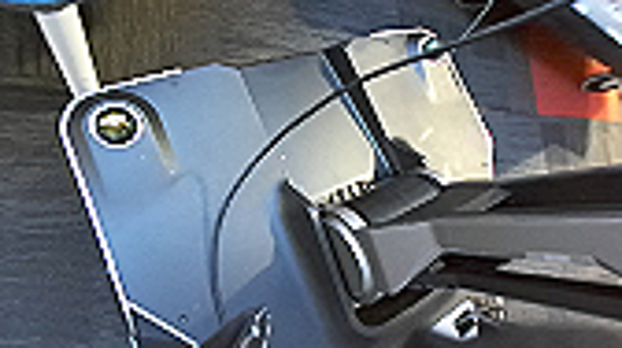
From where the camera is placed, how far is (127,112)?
14.83 inches

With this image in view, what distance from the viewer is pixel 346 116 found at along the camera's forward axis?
553mm

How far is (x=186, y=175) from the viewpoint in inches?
15.67

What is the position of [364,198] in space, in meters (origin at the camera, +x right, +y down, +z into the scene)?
(0.073, 0.019, 0.417)

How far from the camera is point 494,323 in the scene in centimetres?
52.4

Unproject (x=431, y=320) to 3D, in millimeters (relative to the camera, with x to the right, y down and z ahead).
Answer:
(180, 198, 477)

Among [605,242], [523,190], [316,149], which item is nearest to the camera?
[605,242]

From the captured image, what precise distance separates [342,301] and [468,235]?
0.19 meters

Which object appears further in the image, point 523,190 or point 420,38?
point 420,38

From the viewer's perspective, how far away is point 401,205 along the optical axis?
397mm

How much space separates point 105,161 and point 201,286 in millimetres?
176

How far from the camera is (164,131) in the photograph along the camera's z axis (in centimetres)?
39.9

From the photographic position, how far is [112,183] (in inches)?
14.28

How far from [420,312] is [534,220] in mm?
287

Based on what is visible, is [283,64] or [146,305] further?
[283,64]

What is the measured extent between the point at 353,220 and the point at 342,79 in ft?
0.94

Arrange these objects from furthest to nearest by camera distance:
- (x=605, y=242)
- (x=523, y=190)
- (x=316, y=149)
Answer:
(x=316, y=149) → (x=523, y=190) → (x=605, y=242)

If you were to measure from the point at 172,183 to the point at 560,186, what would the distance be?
398 mm

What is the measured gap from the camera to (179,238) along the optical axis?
379 mm

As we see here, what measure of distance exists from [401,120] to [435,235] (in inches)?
11.84

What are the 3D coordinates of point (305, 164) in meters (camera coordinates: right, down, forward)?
(-0.002, -0.028, 0.499)

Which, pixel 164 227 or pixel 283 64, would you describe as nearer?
pixel 164 227

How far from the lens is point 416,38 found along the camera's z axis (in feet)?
1.99
